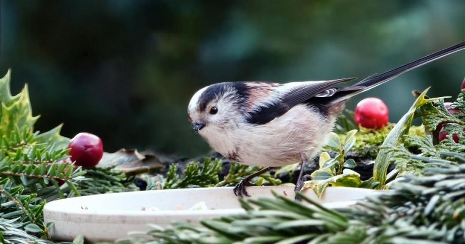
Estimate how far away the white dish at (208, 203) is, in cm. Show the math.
Edges: (43, 219), (377, 192)
Actual span ~ 12.4 cm
Span in pixels = sqrt((377 - 43)**2 + (219 - 192)**2) = 335 px
Focal length ~ 5140 px
Distance = focal length * actual span / span in pixels = 5140 * 12.4 / 335 = 190.3 cm
